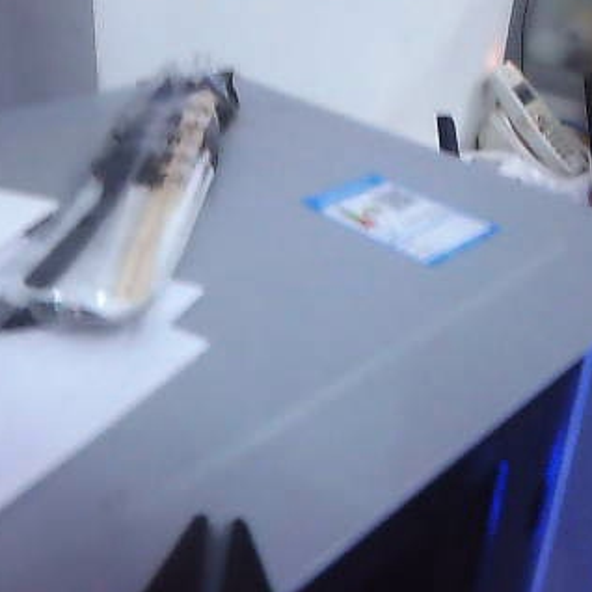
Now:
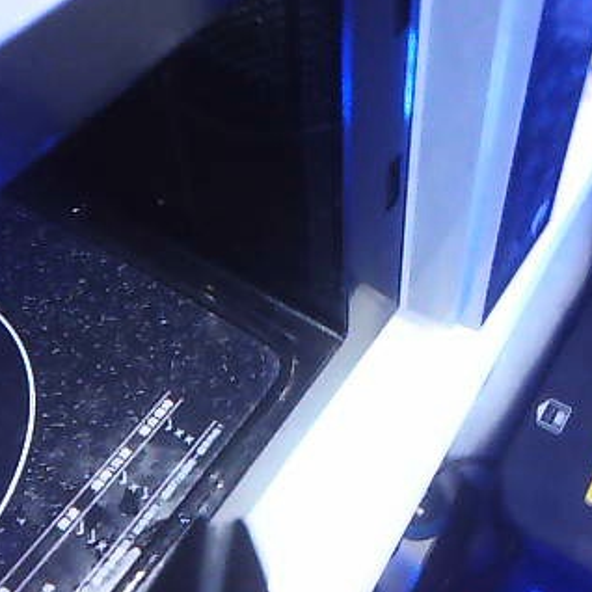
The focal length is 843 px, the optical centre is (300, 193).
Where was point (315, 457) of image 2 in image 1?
out of view
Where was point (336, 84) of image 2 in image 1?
[467, 579]
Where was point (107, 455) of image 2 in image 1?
out of view
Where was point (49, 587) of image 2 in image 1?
out of view
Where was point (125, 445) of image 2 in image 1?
out of view
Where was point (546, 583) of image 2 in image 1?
out of view
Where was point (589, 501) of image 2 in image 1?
out of view
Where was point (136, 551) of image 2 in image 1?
out of view
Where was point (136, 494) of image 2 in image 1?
out of view
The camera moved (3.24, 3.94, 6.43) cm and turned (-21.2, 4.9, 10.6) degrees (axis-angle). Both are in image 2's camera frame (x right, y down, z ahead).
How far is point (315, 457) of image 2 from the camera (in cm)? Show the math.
Same point in image 1: out of view, so can't triangulate
Estimated depth: about 34.3 cm
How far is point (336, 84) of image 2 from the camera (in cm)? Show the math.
Same point in image 1: (467, 579)
Lens distortion: small
Without the rotation = (467, 579) rotated by (21.2, -4.9, -10.6) degrees = (416, 215)
Shift in y = 215 - 84 = 131 px
Pixels from centre = 215 - 193 = 22 px
Depth = (focal length * move down - pixels from centre * move ahead) / shift = (843 * 3.94 - 22 * 6.43) / 131 = (3321.42 - 141.46) / 131 = 3179.96 / 131 = 24.3 cm
